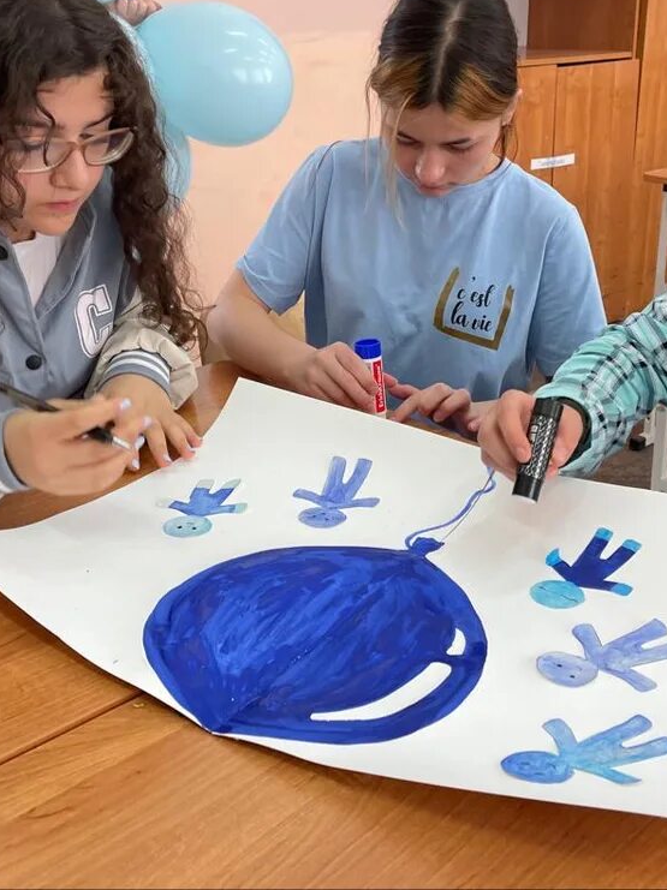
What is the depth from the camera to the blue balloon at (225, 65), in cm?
152.3
